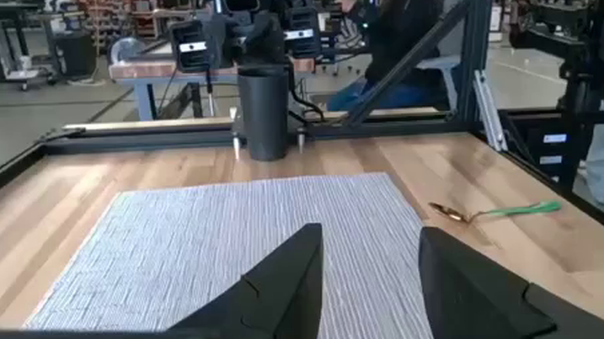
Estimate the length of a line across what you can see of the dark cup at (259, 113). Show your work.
True size ~ 6.9 cm
Edge pixels: (242, 113), (286, 113)
Size in the image = 286 - 242 = 44 px
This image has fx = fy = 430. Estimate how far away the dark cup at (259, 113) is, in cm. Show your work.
Depth = focal length * true size / size in the image = 430 * 6.9 / 44 = 67.4 cm
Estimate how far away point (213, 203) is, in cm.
55.5
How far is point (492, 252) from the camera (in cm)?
44.0
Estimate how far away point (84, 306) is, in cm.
37.3
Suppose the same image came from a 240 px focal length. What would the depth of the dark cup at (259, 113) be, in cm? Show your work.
Depth = focal length * true size / size in the image = 240 * 6.9 / 44 = 37.6 cm
